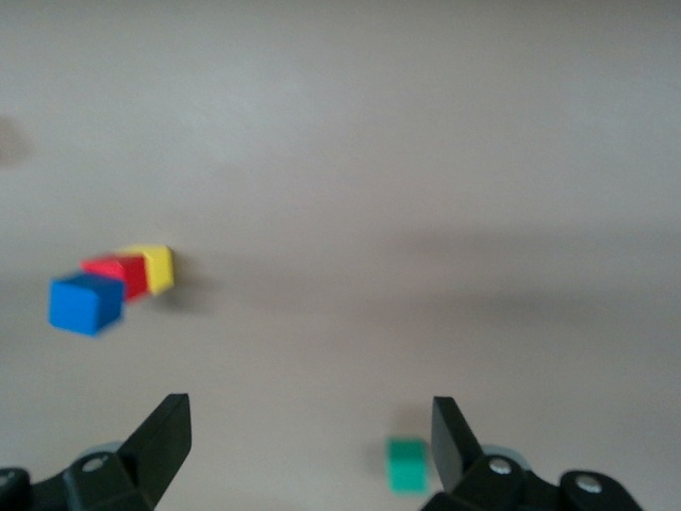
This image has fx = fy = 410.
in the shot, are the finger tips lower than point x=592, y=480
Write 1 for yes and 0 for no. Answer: 0.
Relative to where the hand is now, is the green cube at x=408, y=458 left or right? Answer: Right.
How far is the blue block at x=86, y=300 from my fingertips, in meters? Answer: ~0.347 meters.
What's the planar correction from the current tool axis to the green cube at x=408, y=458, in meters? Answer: Right: 0.099 meters, then down: 0.245 meters.
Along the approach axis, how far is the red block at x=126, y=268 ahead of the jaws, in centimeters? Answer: ~29.7 centimeters.
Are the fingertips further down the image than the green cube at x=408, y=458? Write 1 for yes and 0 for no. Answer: 0.
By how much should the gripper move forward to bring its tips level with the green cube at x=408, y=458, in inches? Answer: ~13.6 inches.
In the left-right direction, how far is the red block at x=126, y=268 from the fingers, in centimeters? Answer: Left: 22.8 centimeters.
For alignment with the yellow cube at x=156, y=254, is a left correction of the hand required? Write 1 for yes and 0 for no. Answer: 1
